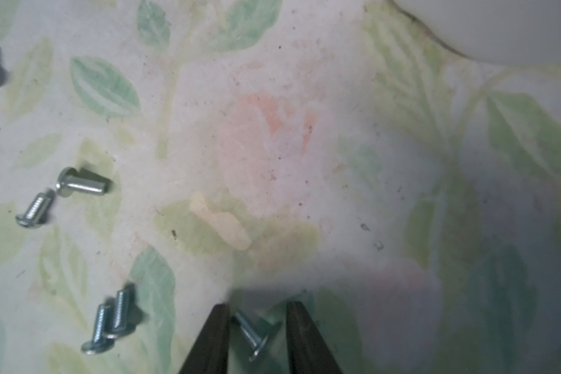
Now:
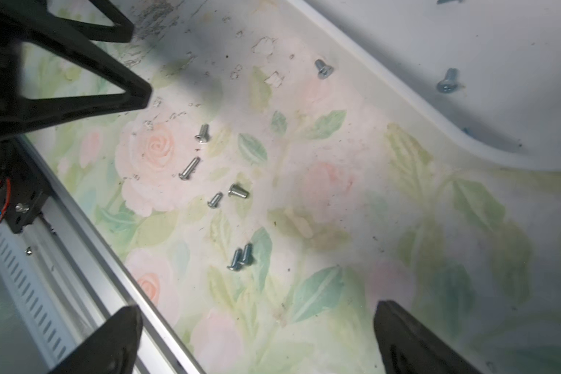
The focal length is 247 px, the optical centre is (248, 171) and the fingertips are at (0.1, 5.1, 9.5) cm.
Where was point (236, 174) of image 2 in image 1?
[77, 146]
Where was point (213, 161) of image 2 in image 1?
[23, 127]
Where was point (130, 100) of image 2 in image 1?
out of view
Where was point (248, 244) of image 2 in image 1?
[127, 286]
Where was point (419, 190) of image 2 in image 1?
[431, 123]
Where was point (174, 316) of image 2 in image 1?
out of view
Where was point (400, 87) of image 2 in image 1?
out of view
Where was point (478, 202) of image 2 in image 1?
[528, 129]
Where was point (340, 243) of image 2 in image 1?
[304, 247]
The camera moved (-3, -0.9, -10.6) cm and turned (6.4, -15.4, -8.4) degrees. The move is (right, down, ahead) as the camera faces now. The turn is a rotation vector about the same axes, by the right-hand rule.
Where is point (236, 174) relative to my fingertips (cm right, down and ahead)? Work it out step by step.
Match in image 1: (77, 146)
Lens distortion: small
Corrected for the turn = (77, 146) rotated by (-6.4, 15.4, 8.4) degrees = (165, 158)
Shift in x = 165 − 236 = -71 px
Pixels from centre = 165 − 248 = -83 px
Depth = (focal length × move right − pixels from centre × move ahead) ÷ shift = (247 × (-3) − (-83) × (-10.6)) ÷ (-71) = (-741 − 879.8) ÷ (-71) = -1620.8 ÷ (-71) = 22.8 cm
Right of the camera = (x − centre x) × depth ÷ focal length = (236 − 248) × 22.8 ÷ 247 = -1.1 cm
Down from the camera = (y − centre y) × depth ÷ focal length = (174 − 171) × 22.8 ÷ 247 = 0.3 cm
From the fingertips = (right, down, depth) − fingertips = (-1.1, 0.3, 22.8) − (0.1, 5.1, 9.5) = (-1.2, -4.8, 13.3) cm
Between the fingers? no
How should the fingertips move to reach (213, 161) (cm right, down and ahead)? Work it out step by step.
Match in image 1: (23, 127)
Lens distortion: small
Corrected for the turn = (23, 127) rotated by (-6.4, 15.4, 8.4) degrees = (130, 138)
Shift in x = 130 − 213 = -83 px
Pixels from centre = 130 − 248 = -118 px
Depth = (focal length × move right − pixels from centre × move ahead) ÷ shift = (247 × (-3) − (-118) × (-10.6)) ÷ (-83) = (-741 − 1250.8) ÷ (-83) = -1991.8 ÷ (-83) = 24.0 cm
Right of the camera ≈ -3.5 cm
Down from the camera ≈ -0.8 cm
From the fingertips = (right, down, depth) − fingertips = (-3.5, -0.8, 24.0) − (0.1, 5.1, 9.5) = (-3.6, -5.9, 14.5) cm
Between the fingers? no
